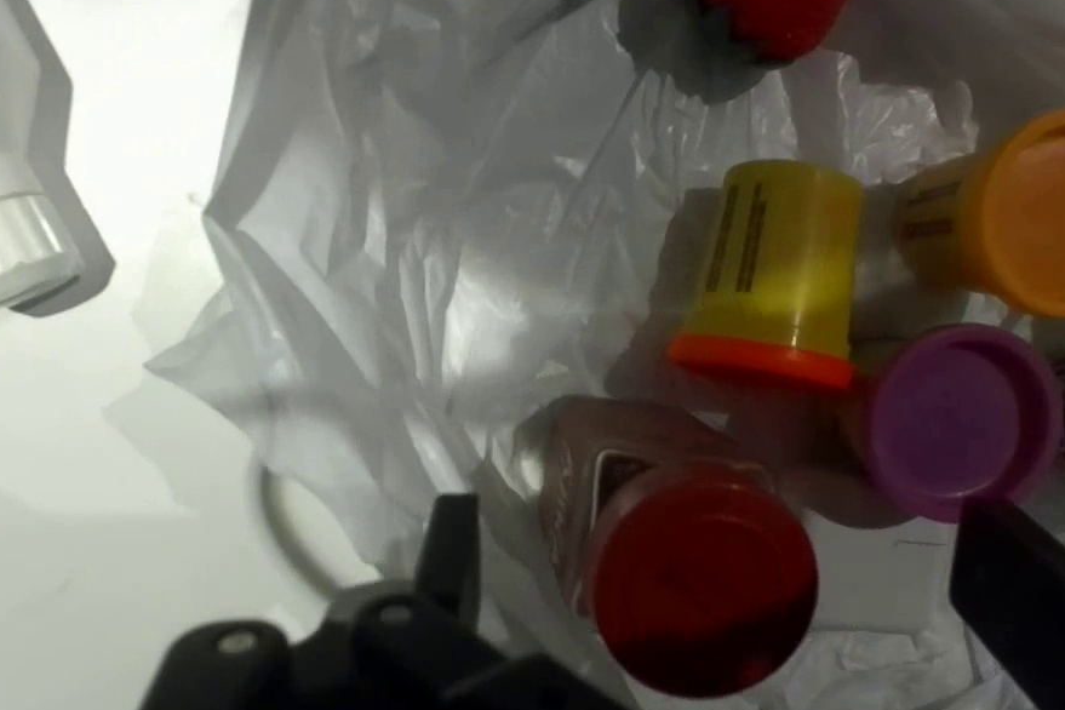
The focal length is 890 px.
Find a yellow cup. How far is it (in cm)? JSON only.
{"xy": [767, 330], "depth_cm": 22.8}
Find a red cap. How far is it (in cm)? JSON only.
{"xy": [702, 582], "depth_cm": 17.0}
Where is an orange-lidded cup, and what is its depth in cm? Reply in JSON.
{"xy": [1036, 221], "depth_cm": 22.4}
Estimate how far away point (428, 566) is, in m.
0.130
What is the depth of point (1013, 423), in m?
0.231
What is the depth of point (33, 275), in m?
0.225
